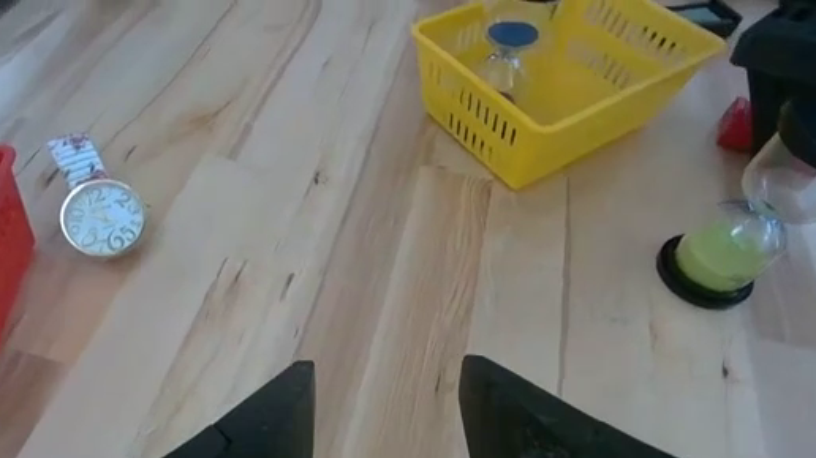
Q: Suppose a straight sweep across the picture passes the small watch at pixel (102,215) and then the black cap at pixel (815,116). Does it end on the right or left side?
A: right
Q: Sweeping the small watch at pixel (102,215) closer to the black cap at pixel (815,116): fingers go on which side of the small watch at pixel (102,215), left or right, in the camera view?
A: left
